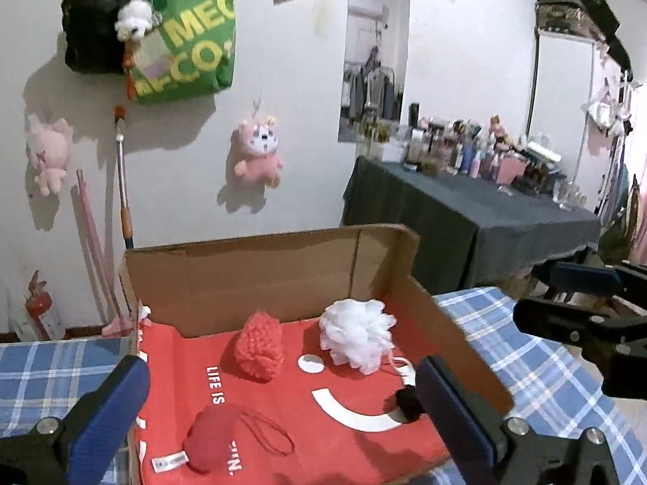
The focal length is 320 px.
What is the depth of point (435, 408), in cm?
8.8
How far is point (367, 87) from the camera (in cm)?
112.4
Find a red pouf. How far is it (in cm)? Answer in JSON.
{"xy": [259, 355], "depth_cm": 34.3}
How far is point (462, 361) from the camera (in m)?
0.32
